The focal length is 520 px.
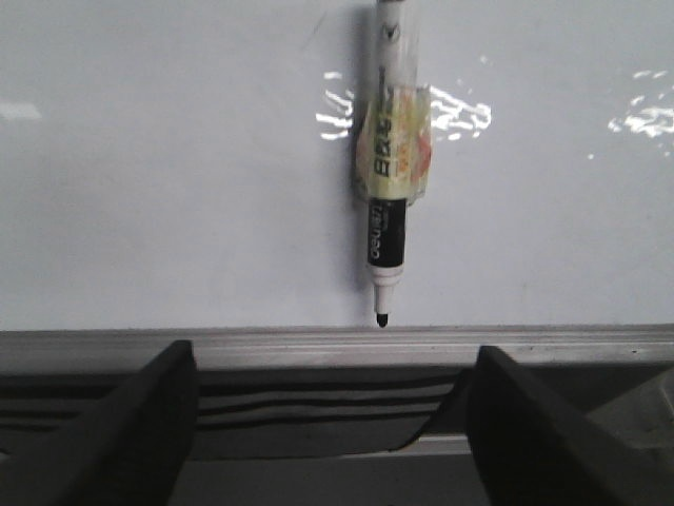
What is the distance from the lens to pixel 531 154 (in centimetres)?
21.6

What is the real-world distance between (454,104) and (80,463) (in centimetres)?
17.9

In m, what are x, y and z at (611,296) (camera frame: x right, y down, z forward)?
(0.126, 0.030, 0.240)

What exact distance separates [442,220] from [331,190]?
50 millimetres

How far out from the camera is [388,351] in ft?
0.771

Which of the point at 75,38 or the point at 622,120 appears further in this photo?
the point at 622,120

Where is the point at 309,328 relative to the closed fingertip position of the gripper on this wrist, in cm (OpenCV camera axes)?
(-1.2, 1.0, 11.4)

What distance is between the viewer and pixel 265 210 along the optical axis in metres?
0.211

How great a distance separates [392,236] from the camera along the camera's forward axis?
0.194 metres

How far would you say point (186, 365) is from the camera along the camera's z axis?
0.101m

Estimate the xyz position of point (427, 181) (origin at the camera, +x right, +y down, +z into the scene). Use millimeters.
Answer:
(37, -21, 215)

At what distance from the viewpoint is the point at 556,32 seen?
7.98 inches

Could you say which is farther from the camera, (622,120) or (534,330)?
(534,330)

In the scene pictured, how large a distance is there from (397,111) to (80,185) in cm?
12.4

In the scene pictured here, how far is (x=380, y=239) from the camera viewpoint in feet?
0.641

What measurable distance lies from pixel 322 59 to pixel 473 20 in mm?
59

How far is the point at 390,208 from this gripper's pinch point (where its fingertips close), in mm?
88

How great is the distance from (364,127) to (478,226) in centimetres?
7.0

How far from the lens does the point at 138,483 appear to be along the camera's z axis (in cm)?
8.2

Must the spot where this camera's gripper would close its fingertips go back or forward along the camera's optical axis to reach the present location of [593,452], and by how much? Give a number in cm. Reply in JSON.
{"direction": "back", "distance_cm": 4.1}

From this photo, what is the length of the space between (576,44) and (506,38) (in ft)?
0.094

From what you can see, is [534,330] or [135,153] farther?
[534,330]

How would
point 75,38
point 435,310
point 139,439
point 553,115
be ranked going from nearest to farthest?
point 139,439 < point 75,38 < point 553,115 < point 435,310

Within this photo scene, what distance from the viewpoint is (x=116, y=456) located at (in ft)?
0.238

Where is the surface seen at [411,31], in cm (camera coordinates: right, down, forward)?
(2.4, -6.6, 17.2)

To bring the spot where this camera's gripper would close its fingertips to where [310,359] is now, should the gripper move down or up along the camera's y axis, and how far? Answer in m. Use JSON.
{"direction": "down", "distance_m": 0.023}

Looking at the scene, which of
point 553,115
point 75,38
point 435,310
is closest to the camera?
point 75,38
